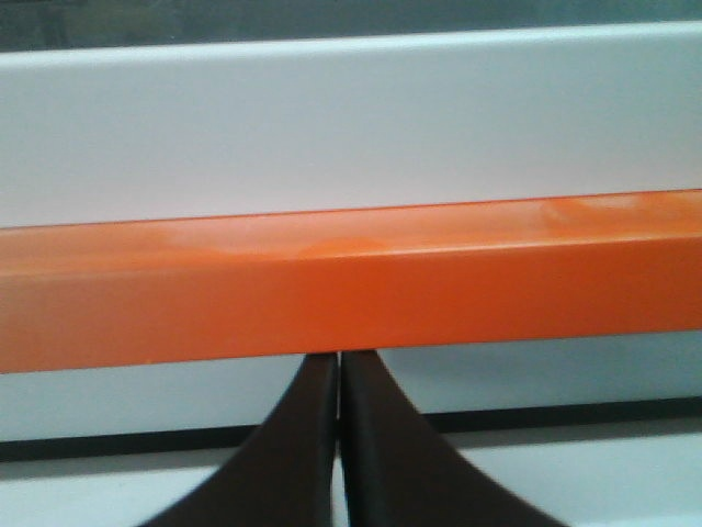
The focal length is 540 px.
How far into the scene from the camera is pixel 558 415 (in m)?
0.181

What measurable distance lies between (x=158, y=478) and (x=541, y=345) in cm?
12.7

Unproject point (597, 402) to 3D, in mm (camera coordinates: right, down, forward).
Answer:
(84, 53, 175)

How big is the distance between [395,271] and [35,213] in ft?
0.281

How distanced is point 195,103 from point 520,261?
76 mm

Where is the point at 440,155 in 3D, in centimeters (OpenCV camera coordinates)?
(2.4, -2.0, 12.6)

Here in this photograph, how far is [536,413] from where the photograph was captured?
0.596 ft

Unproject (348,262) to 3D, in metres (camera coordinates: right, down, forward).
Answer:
(0.002, 0.005, 0.107)

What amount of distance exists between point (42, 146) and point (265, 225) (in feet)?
0.175

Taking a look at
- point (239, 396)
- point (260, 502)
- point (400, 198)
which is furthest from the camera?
point (239, 396)

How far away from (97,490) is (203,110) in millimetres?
127

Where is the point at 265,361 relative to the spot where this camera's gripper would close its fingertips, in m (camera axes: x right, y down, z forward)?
(-0.022, 0.006, 0.039)

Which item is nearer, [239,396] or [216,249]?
[216,249]

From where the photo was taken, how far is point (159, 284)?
4.20 inches

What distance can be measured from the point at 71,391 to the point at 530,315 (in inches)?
5.29

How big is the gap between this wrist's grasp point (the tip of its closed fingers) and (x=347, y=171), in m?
0.047

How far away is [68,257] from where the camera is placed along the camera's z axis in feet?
0.366

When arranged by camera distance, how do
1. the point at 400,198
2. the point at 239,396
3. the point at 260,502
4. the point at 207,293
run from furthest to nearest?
the point at 239,396
the point at 400,198
the point at 207,293
the point at 260,502

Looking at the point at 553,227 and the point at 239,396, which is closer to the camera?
the point at 553,227

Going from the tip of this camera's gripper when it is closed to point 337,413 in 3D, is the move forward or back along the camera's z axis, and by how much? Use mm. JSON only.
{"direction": "back", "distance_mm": 23}

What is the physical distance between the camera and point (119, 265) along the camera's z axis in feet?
0.354

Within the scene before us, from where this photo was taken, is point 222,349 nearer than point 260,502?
No

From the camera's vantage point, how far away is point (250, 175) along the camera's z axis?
0.126m

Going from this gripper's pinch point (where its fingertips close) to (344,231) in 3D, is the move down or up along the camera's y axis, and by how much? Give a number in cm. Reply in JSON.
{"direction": "up", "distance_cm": 3.2}

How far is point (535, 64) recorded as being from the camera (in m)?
0.117

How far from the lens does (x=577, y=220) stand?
11.2 centimetres

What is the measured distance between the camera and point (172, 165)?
0.124 meters
